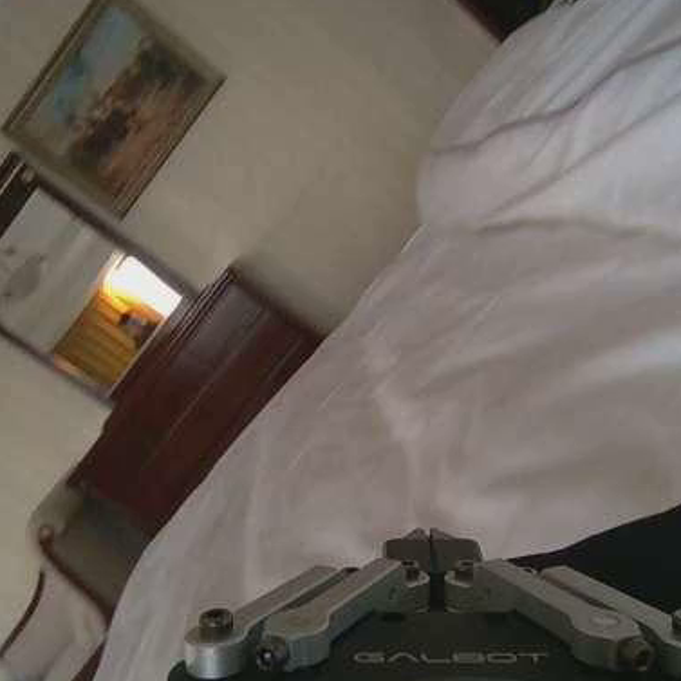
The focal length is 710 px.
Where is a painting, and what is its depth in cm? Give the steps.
Position in the image: (118, 94)
Opposite edges: (58, 174), (164, 31)
Span in pixels = √((164 − 58)² + (174 − 31)²) = 178 px
Physical span ≈ 79.7 cm
Distance = focal length × physical span ÷ span in pixels = 710 × 79.7 ÷ 178 = 317.9 cm
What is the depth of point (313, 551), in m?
0.72
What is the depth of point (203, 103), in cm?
320.1
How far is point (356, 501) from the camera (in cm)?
70.7
